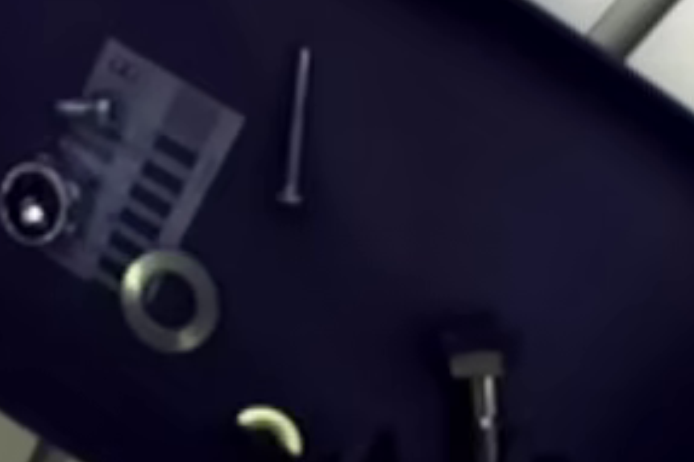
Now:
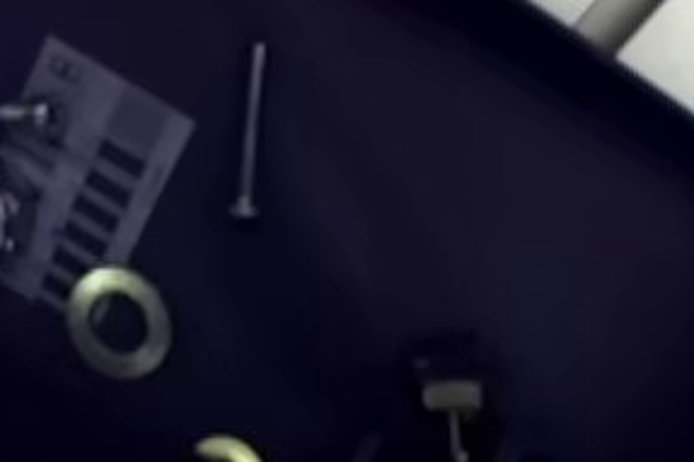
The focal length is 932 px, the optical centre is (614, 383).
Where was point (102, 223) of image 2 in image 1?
[156, 210]
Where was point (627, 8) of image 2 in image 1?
[636, 17]
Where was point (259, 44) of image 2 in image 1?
[304, 50]
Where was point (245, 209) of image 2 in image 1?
[290, 197]
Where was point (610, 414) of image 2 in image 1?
[619, 386]
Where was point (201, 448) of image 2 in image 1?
[243, 418]
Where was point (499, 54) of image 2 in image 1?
[520, 59]
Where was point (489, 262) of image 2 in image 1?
[511, 246]
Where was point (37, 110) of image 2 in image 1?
[99, 105]
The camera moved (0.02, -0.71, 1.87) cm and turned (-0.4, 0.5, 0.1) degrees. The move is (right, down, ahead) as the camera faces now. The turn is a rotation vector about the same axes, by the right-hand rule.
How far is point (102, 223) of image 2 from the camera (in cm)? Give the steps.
In image 1: (156, 210)
Lens distortion: too large to triangulate
Estimated depth ≈ 15.7 cm
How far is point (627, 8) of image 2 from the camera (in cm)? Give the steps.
In image 1: (636, 17)
Lens distortion: too large to triangulate
Estimated depth ≈ 16.3 cm
